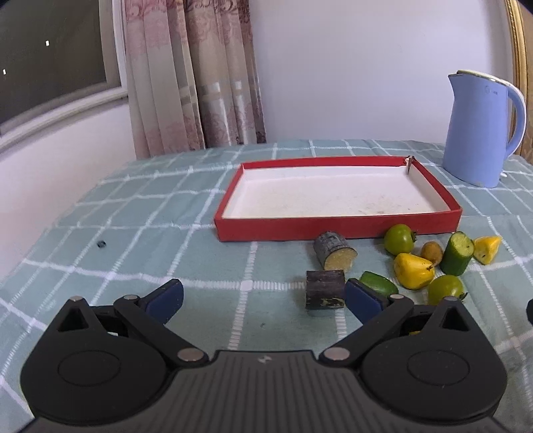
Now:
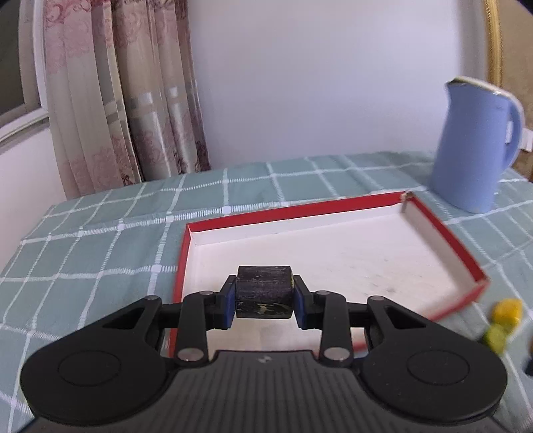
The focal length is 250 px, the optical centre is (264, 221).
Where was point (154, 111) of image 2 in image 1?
[221, 98]
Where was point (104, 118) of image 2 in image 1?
[179, 100]
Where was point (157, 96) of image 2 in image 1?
[224, 86]
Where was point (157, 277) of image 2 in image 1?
[215, 195]
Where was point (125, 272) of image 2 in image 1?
[191, 192]
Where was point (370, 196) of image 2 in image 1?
[379, 157]
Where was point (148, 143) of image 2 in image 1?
[214, 124]
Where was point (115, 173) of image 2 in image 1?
[184, 144]
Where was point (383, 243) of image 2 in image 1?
[385, 188]
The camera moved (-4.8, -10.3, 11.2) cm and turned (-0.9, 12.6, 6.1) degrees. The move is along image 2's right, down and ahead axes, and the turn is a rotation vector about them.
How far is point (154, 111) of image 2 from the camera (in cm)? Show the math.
In image 1: (221, 98)
Lens distortion: too large to triangulate
Depth ≈ 67.9 cm
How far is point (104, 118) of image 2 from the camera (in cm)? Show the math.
In image 1: (179, 100)
Lens distortion: too large to triangulate
Depth ≈ 57.6 cm
